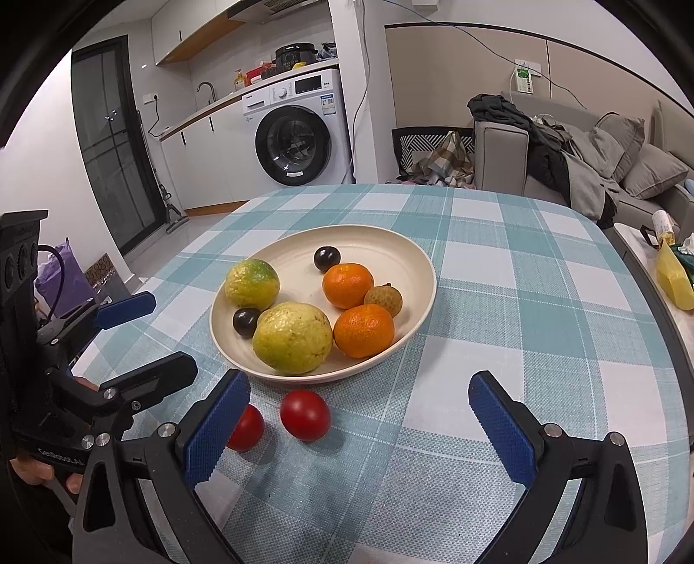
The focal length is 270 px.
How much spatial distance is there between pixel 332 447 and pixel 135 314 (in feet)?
0.604

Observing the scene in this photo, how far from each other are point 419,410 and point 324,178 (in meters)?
1.402

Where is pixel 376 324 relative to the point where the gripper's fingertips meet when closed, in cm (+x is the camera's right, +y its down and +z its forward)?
(0.9, -2.2, 3.3)

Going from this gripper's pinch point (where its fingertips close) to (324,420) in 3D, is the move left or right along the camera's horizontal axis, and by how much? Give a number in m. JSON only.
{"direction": "left", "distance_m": 0.020}

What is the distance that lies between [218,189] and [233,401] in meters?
2.148

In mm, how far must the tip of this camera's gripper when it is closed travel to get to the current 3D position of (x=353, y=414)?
45

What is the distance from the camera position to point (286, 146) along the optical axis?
1.386m

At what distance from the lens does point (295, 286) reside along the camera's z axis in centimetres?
25.7

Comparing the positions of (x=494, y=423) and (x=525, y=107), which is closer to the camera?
(x=494, y=423)

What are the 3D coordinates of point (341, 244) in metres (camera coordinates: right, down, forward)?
(-0.020, -0.063, 0.295)

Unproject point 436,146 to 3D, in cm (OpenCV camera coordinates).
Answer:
(49.4, -99.6, 146.0)

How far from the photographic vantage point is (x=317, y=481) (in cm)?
12.6

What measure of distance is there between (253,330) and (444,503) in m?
0.183

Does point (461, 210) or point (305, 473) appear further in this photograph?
point (461, 210)

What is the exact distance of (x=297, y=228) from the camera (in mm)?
372

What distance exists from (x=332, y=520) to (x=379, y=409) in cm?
7.6

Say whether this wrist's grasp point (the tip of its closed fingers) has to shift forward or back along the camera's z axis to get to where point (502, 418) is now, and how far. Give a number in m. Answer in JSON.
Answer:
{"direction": "back", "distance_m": 0.053}

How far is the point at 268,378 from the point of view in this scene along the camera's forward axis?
15.2 cm

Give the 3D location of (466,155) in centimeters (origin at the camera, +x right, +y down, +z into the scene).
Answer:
(67.5, -91.5, 140.5)

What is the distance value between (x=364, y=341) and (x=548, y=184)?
1072 millimetres

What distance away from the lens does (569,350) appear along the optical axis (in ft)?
0.529

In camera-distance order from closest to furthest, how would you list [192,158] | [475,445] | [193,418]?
[193,418]
[475,445]
[192,158]

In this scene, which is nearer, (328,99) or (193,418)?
(193,418)

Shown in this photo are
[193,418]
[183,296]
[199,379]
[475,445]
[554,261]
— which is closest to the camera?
[193,418]

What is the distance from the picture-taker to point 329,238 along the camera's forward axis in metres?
0.297

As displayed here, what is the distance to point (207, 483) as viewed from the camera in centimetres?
12.2

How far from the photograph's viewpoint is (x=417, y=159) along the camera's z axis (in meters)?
1.565
